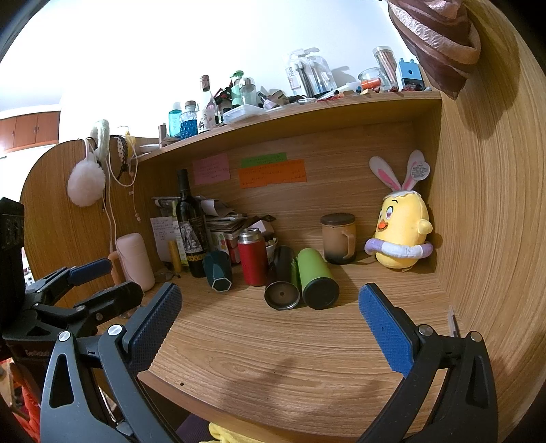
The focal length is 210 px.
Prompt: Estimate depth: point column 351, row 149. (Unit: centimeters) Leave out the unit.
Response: 50.5

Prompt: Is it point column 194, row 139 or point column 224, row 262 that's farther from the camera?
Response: point column 224, row 262

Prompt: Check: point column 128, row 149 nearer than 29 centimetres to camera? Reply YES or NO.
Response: NO.

